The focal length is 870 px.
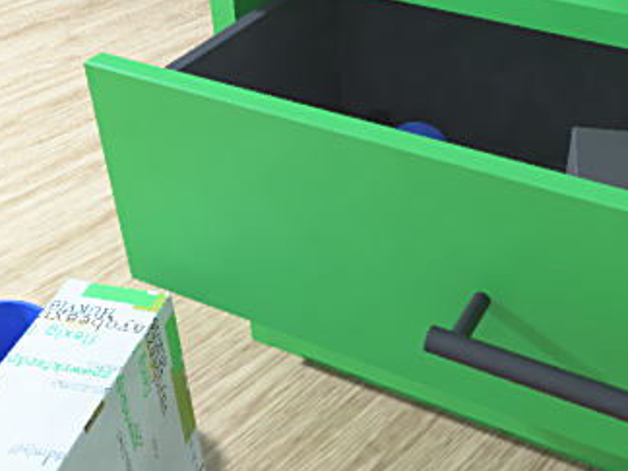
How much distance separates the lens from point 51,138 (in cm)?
90.8

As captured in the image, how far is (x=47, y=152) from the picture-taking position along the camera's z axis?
888 millimetres

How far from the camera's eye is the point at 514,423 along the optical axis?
55.0 cm

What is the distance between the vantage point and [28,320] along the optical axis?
583mm

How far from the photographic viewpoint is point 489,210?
12.79 inches

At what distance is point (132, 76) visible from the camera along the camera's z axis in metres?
0.386
